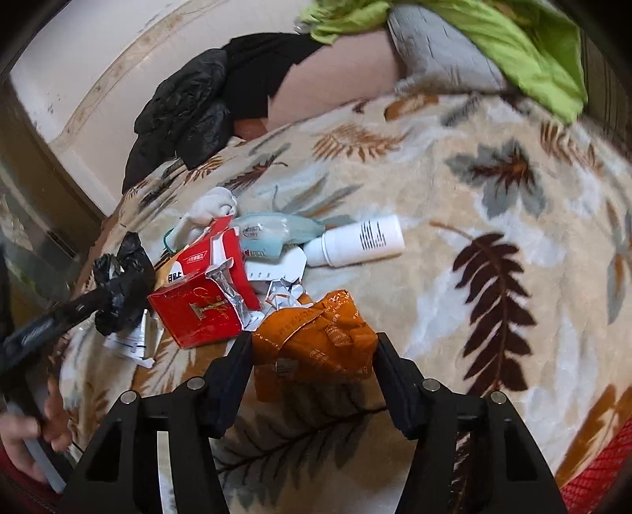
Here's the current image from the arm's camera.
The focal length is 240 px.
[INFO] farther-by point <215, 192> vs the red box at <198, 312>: 0.10 metres.
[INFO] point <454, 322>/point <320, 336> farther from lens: Point <454, 322>.
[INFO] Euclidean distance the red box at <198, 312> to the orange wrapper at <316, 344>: 0.11 metres.
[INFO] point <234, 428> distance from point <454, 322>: 0.16 metres.
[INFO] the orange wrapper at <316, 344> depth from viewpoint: 0.11 metres.
